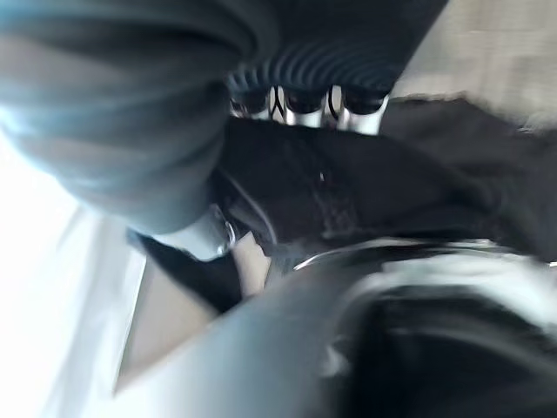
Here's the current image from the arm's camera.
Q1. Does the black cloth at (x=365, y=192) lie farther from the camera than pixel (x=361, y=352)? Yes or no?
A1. yes

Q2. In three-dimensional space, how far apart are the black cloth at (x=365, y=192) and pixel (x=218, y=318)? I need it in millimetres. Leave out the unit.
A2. 81

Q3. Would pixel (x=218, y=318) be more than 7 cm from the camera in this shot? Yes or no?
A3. yes

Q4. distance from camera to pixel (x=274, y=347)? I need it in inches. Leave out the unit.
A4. 3.0

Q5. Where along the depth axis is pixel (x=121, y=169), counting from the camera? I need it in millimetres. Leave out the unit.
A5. 57

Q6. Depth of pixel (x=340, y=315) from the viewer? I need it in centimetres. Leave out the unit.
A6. 8.5

